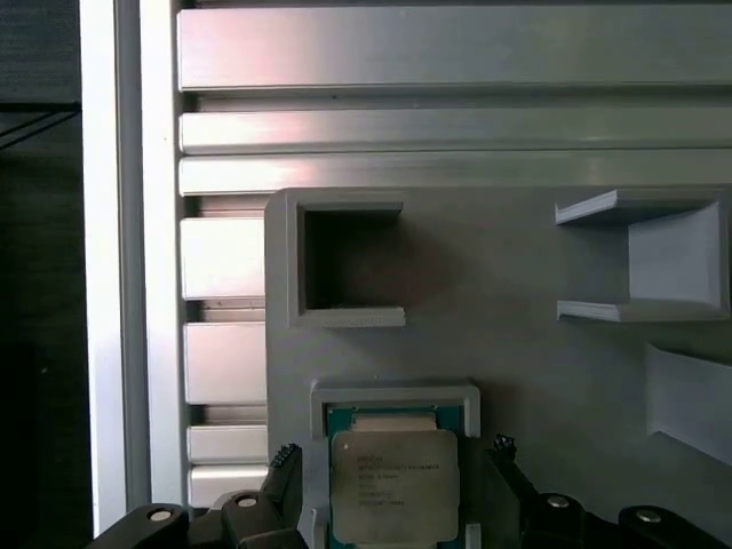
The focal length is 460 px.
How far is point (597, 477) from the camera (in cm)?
16.8
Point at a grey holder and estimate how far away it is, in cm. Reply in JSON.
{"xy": [649, 248], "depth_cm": 15.5}
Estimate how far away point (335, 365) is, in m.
0.166
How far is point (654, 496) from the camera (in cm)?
16.9
